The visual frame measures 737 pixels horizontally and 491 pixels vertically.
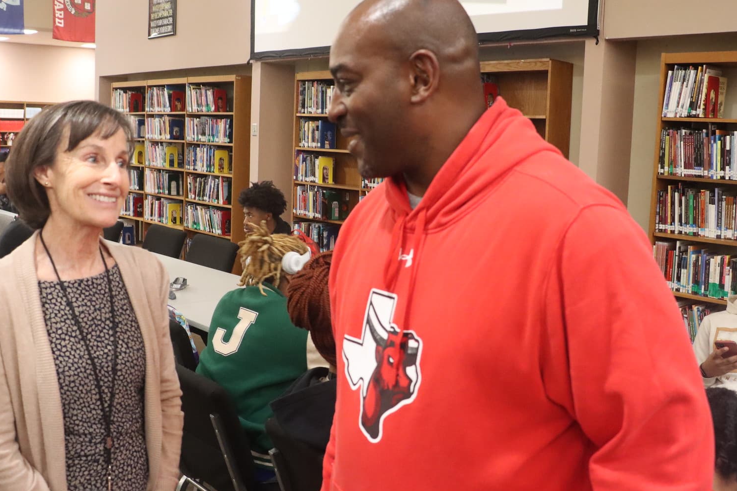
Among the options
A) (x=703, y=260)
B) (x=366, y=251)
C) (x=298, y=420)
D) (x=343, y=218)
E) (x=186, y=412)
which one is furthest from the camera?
(x=343, y=218)

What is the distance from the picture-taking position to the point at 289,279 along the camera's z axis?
98.7 inches

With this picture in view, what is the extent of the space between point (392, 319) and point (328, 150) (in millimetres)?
5435

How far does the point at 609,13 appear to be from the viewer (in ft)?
15.0

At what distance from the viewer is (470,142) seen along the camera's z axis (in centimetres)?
100

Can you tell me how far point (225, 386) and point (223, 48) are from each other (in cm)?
553

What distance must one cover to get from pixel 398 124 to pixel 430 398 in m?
0.36

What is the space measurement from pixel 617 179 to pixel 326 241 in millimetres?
2660

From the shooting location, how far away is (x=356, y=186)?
627 centimetres

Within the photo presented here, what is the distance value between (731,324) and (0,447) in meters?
2.80

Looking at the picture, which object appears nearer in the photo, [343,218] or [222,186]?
[343,218]

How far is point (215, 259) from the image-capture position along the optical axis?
5.26 meters

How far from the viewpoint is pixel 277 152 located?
717cm

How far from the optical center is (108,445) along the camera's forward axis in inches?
57.2

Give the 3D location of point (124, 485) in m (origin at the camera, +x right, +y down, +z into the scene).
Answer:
(-0.49, 0.48, 1.48)

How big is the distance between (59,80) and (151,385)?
1586cm

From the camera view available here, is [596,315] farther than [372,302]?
No

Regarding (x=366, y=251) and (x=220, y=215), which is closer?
(x=366, y=251)

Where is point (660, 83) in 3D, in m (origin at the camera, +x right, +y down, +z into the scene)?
(1.65, -0.92, 4.37)

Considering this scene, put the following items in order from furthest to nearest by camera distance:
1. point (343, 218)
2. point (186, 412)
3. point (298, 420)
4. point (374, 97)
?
point (343, 218)
point (186, 412)
point (298, 420)
point (374, 97)

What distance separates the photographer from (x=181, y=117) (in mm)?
8239

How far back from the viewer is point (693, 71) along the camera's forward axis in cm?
427

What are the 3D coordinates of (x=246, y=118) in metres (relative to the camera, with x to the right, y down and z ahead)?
(-1.19, -1.24, 7.34)
